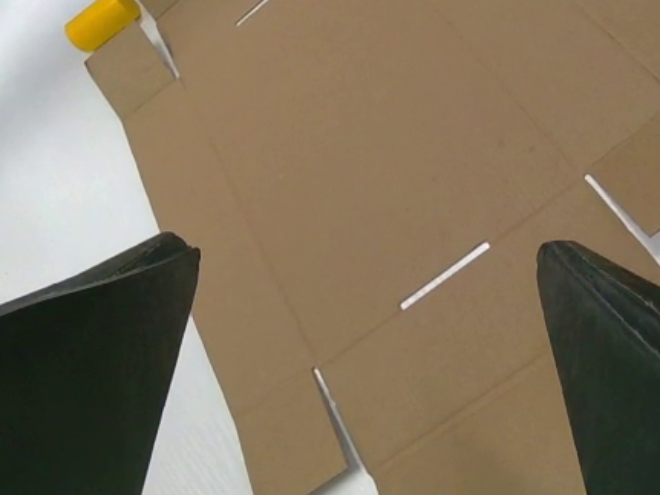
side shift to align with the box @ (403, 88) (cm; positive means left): -2.0
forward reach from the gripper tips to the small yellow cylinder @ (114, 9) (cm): 33.3
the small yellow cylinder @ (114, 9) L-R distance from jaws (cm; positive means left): +21.0
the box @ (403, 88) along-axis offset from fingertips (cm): 20.2
